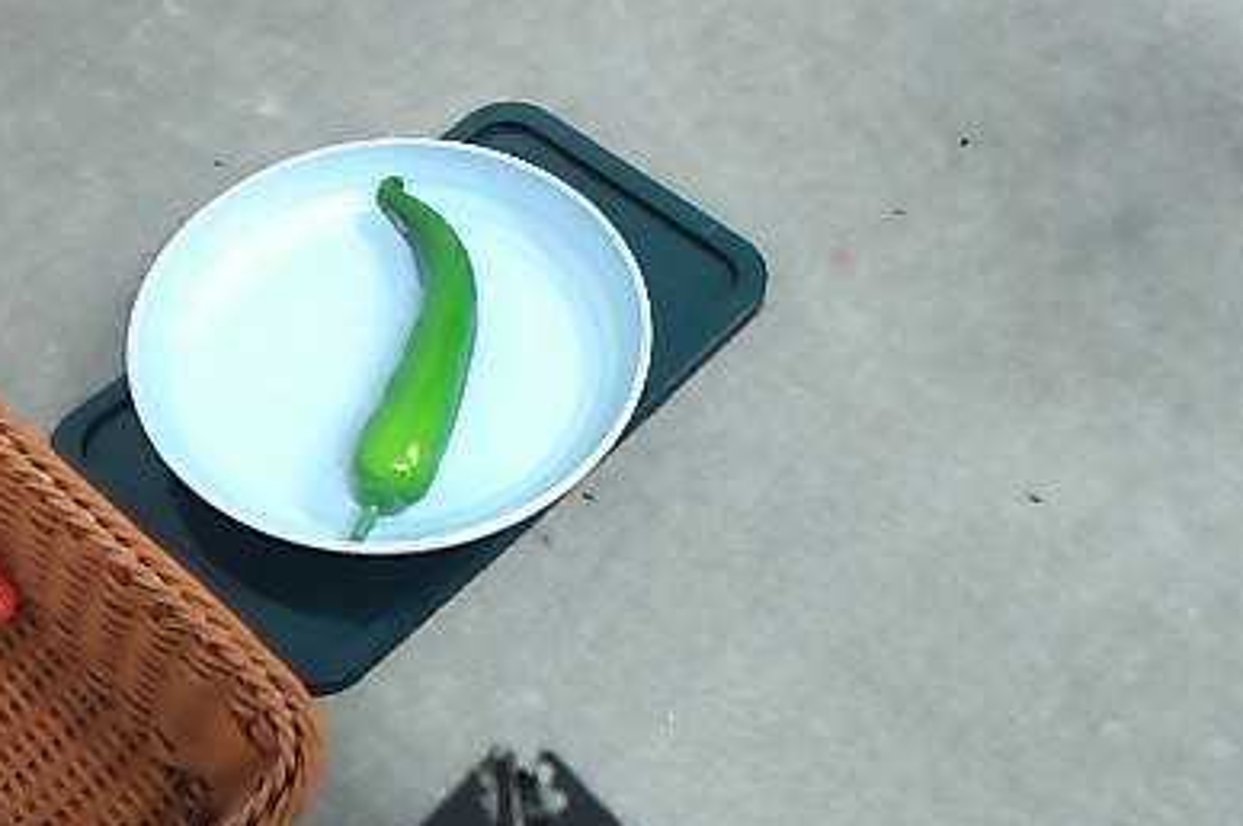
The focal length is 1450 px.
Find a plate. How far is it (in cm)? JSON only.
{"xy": [280, 299], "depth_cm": 59.9}
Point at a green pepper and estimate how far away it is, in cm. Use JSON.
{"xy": [408, 433], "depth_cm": 53.1}
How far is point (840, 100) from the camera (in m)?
0.662
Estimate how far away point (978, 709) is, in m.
0.500
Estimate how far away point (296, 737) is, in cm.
43.2
